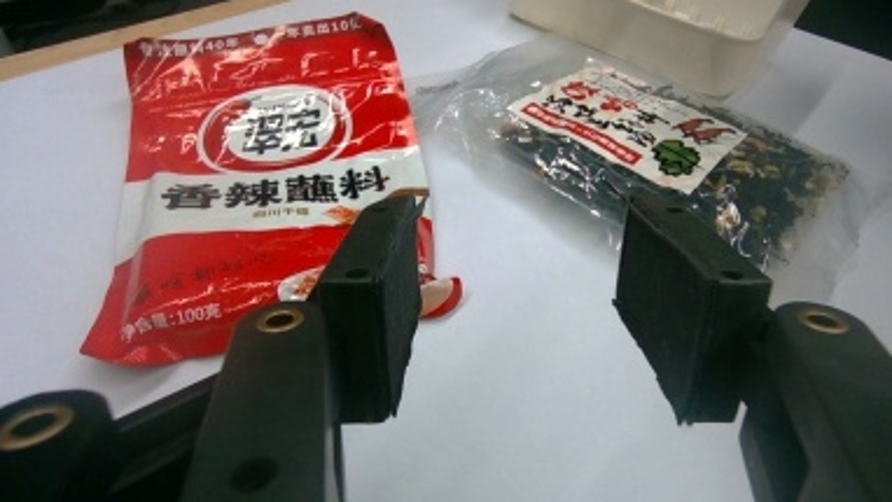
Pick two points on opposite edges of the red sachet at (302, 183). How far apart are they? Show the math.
True size ~ 15.4 cm
Opposite edges: (121, 206), (422, 169)
Apparent size = sqrt((422 - 121)**2 + (206 - 169)**2) = 303 px
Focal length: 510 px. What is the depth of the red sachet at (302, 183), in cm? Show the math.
Distance = focal length * true size / apparent size = 510 * 15.4 / 303 = 25.9 cm
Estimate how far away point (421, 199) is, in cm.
27.2
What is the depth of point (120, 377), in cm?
19.6
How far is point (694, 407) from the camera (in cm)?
8.4
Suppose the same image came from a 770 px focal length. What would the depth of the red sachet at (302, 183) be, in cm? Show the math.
Distance = focal length * true size / apparent size = 770 * 15.4 / 303 = 39.1 cm
